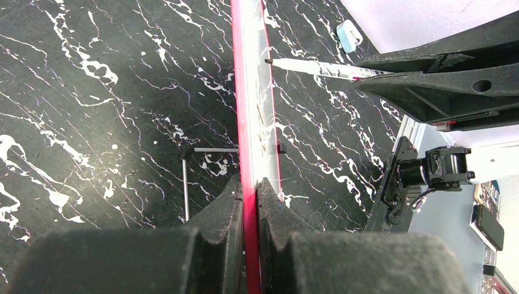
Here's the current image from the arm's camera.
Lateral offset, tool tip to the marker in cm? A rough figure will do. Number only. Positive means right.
7
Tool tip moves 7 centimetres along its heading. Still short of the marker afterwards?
yes
